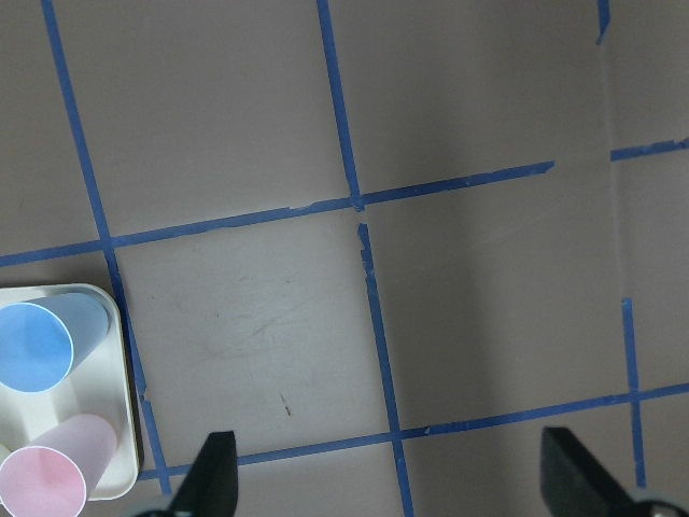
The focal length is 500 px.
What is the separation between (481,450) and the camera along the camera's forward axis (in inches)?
19.84

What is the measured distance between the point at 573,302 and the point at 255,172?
326 millimetres

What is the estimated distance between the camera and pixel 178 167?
46.1cm

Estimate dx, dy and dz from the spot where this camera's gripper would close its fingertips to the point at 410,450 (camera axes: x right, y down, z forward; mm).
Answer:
(51, 134, 343)

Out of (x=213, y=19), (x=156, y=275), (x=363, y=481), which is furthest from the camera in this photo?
(x=363, y=481)

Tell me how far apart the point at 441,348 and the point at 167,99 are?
34.6 centimetres

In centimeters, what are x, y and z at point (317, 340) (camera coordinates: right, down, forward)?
(-3.0, 7.8, 48.6)

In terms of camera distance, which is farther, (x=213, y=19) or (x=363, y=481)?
(x=363, y=481)

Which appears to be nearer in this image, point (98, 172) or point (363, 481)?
point (98, 172)

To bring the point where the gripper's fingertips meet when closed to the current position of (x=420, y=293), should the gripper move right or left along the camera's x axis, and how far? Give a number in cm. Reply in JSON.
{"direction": "right", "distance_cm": 5.8}

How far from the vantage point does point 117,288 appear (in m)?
0.478

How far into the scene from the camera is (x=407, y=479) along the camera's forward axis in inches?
20.03

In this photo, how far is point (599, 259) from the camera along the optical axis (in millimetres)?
474

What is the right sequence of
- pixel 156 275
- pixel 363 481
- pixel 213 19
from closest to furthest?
pixel 213 19
pixel 156 275
pixel 363 481

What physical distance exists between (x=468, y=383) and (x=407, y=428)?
76mm

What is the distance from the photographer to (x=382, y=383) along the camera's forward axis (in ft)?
1.618

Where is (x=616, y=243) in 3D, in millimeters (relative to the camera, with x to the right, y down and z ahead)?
(254, -16, 472)

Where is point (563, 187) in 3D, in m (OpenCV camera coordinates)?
(0.201, -0.067, 0.463)

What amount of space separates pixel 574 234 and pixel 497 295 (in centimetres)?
9.1

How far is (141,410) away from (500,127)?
0.440 m

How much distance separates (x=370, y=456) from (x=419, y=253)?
21.1cm

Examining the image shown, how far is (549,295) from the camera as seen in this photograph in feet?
1.572

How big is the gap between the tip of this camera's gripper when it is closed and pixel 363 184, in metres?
0.328

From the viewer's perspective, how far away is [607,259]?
47.4 cm

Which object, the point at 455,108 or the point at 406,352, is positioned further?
the point at 406,352

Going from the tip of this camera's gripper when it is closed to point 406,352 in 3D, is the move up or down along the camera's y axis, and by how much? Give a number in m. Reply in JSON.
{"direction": "down", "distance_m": 0.033}

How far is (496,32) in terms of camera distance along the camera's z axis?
1.451 ft
